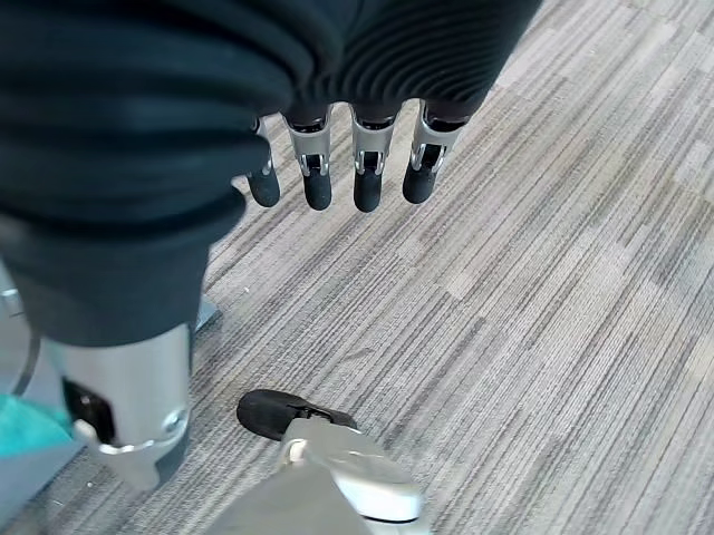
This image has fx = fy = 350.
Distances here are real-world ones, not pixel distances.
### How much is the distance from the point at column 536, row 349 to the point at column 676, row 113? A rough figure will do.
0.58 m

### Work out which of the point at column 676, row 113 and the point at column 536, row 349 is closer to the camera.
The point at column 536, row 349

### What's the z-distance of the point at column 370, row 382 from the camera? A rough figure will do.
0.54 m

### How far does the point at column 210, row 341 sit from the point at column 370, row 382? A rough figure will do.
0.27 m

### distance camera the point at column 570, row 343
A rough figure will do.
0.55 m

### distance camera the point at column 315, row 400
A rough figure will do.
0.54 m

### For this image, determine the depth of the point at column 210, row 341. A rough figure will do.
0.57 m

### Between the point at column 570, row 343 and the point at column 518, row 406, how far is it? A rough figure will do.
0.13 m

